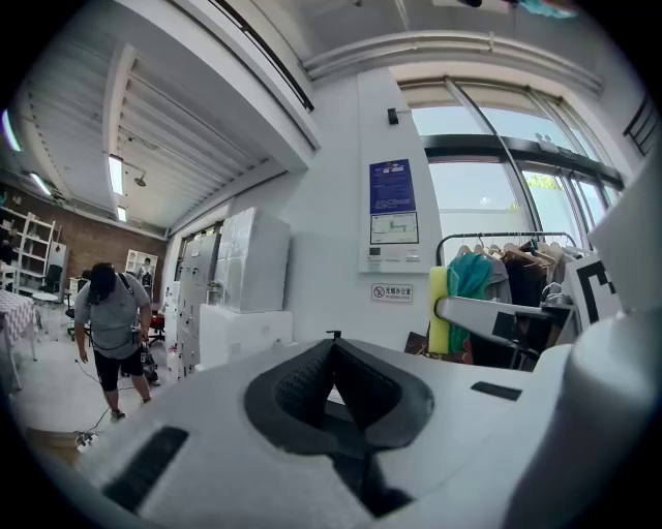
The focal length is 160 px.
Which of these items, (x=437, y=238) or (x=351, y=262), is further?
(x=351, y=262)

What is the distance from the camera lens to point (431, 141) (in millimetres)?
1189

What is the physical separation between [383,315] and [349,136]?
166.6 cm

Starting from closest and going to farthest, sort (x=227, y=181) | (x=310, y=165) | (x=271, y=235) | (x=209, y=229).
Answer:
1. (x=271, y=235)
2. (x=310, y=165)
3. (x=227, y=181)
4. (x=209, y=229)

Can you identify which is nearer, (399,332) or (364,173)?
(399,332)

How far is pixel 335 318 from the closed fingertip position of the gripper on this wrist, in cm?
98.0

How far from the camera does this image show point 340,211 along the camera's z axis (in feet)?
3.89

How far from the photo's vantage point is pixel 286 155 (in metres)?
1.26

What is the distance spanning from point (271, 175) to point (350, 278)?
1.52 metres

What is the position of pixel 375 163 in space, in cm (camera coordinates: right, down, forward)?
(35.6, -80.0, 109.8)

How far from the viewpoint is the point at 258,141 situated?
41.84 inches

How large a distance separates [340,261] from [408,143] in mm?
1132

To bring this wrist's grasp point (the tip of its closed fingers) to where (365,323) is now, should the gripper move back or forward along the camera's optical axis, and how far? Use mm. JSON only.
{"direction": "forward", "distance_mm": 838}

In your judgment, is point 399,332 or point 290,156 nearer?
point 399,332

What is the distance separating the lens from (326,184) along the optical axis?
1304 millimetres

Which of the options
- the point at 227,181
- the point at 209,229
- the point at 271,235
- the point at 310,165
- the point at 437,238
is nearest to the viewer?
the point at 437,238

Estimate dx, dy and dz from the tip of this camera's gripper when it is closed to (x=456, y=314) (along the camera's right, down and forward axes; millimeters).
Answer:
(103, -8, 3)

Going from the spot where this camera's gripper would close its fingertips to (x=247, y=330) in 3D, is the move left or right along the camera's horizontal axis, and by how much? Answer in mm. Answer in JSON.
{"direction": "left", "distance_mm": 491}

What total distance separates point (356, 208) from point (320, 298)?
28.54 inches

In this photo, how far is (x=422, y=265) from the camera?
0.84 meters

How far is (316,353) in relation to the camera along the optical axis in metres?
0.09

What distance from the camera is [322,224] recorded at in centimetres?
123.4

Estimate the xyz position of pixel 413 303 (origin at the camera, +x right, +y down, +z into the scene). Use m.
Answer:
(0.488, 0.238, 0.855)

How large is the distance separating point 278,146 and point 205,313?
1468mm

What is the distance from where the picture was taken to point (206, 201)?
2.36m

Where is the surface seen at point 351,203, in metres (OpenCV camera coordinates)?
(0.153, -0.472, 1.160)

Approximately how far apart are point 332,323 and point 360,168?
123.0 centimetres
